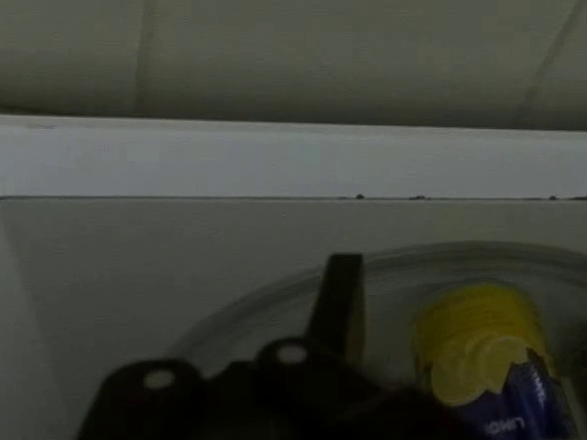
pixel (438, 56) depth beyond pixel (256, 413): 0.171 meters
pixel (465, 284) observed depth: 0.304 meters
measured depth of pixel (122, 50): 0.283 meters
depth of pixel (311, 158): 0.276 meters
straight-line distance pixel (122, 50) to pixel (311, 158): 0.079 meters
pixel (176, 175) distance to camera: 0.268 meters
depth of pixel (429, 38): 0.279 meters
